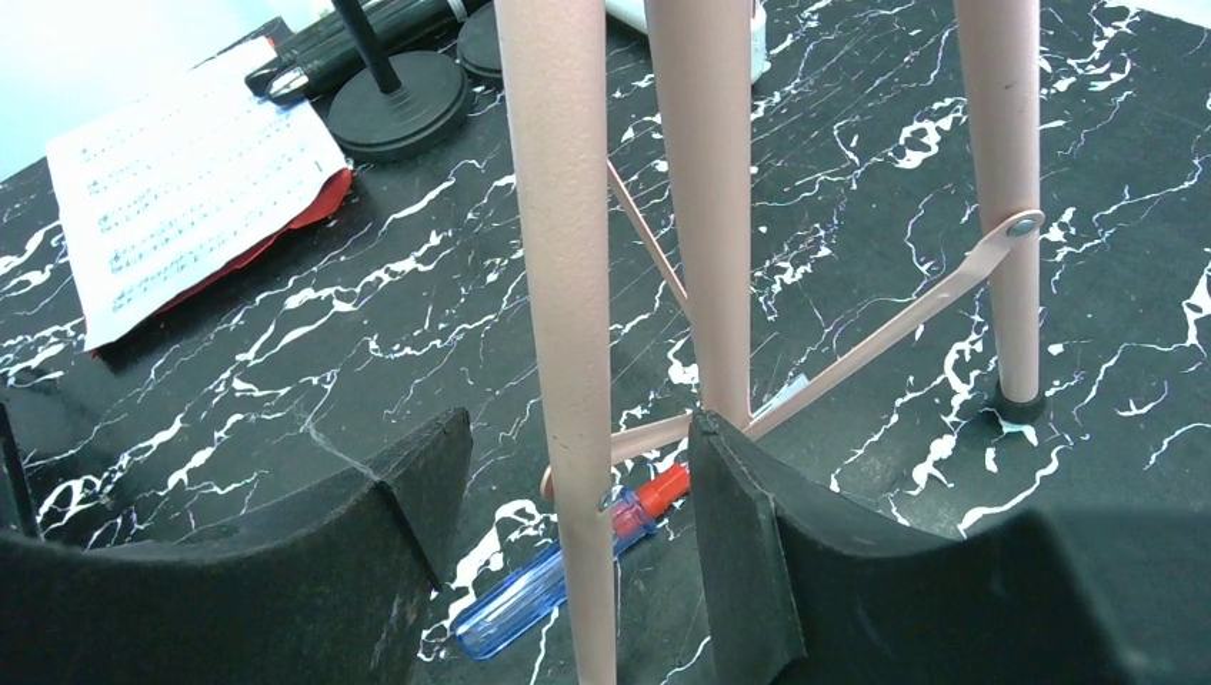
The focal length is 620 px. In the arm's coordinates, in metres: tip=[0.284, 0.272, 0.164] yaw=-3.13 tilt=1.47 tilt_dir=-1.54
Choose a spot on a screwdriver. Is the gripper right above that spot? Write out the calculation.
Screwdriver: pixel (527, 595)
Where the gripper would land: (653, 574)
Offset right in the image ~ -0.050 m
Offset up in the image ~ -0.009 m
Image right, in the arm's axes = (cos(yaw), sin(yaw)) = (cos(-3.13), sin(-3.13)) = (-1.000, -0.012)
Image up, in the arm's axes = (-sin(yaw), cos(yaw)) = (0.012, -1.000)
Move = offset right * image right + offset up * image up = -0.050 * (-1.000, -0.012) + (-0.009) * (0.012, -1.000) = (0.050, 0.010) m
Target = tip + move = (0.284, 0.272) + (0.050, 0.010) = (0.334, 0.282) m
Length of the move = sqrt(0.050**2 + 0.010**2) = 0.051 m
Lined up (within 0.02 m)? 0.051 >= 0.02, so no
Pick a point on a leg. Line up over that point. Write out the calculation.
Leg: pixel (569, 86)
Where the gripper would land: (653, 574)
Offset right in the image ~ 0.019 m (measured parallel to the ground, though from here the point appears left of the landing spot)
Offset up in the image ~ 0.008 m
Image right, in the arm's axes = (cos(yaw), sin(yaw)) = (cos(-3.13), sin(-3.13)) = (-1.000, -0.012)
Image up, in the arm's axes = (-sin(yaw), cos(yaw)) = (0.012, -1.000)
Move = offset right * image right + offset up * image up = 0.019 * (-1.000, -0.012) + 0.008 * (0.012, -1.000) = (-0.019, -0.008) m
Target = tip + move = (0.284, 0.272) + (-0.019, -0.008) = (0.265, 0.264) m
Length of the move = sqrt((-0.019)**2 + (-0.008)**2) = 0.021 m
Lined up to begin with (within 0.02 m)? 0.021 >= 0.02, so no
